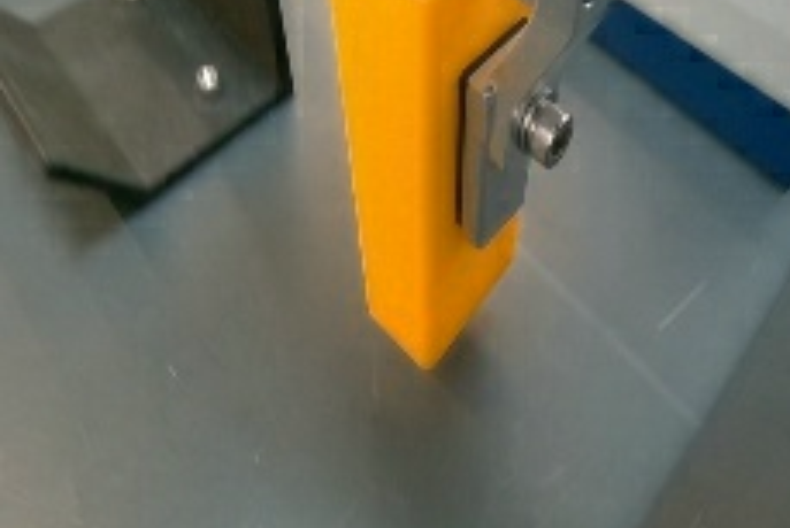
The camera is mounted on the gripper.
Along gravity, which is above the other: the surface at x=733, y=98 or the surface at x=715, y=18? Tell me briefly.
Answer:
Of the surface at x=733, y=98 and the surface at x=715, y=18, the surface at x=715, y=18 is higher.
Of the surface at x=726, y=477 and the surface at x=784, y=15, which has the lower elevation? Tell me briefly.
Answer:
The one that's lower is the surface at x=726, y=477.
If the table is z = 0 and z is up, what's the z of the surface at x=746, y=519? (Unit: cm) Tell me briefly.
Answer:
Relative to the table, the height of the surface at x=746, y=519 is 3.0 centimeters.
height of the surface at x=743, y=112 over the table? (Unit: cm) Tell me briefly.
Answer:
The surface at x=743, y=112 is 1.7 centimeters above the table.
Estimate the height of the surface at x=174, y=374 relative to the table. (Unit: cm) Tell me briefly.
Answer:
Relative to the table, the height of the surface at x=174, y=374 is 0.0 centimeters.
